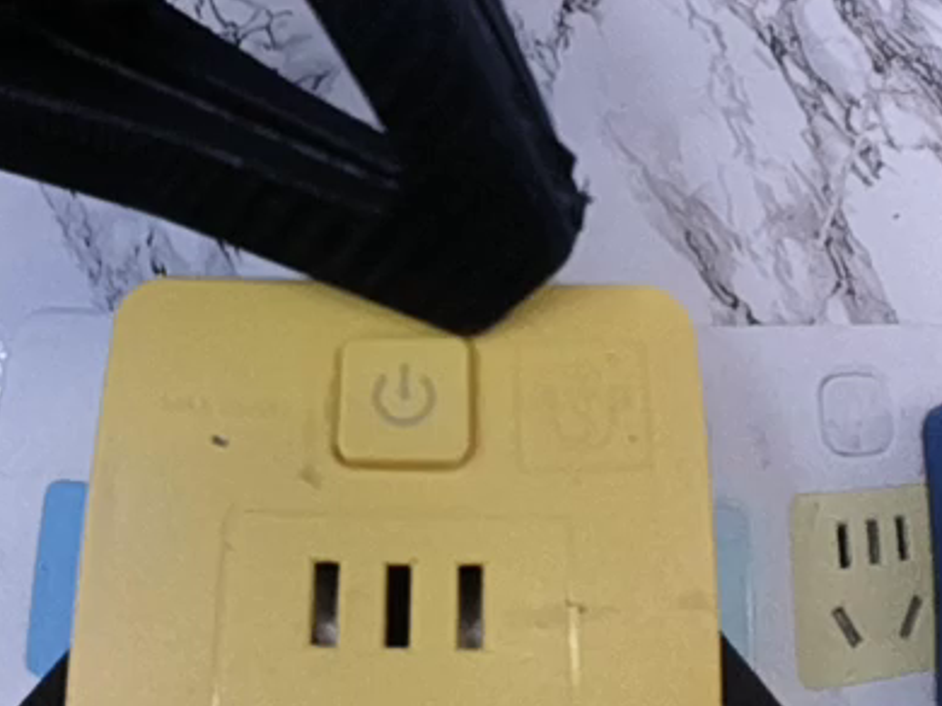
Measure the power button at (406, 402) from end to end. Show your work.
True span: about 1.2 cm
Edge pixels: (341, 402), (469, 402)
Span in pixels = 469 - 341 = 128 px
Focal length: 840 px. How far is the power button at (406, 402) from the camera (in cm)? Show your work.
Distance from the camera = focal length * true span / span in pixels = 840 * 1.2 / 128 = 7.9 cm
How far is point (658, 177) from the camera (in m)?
0.190
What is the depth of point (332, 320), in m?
0.079
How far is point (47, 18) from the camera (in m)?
0.086
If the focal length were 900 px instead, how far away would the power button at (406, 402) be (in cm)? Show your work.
Distance from the camera = focal length * true span / span in pixels = 900 * 1.2 / 128 = 8.4 cm
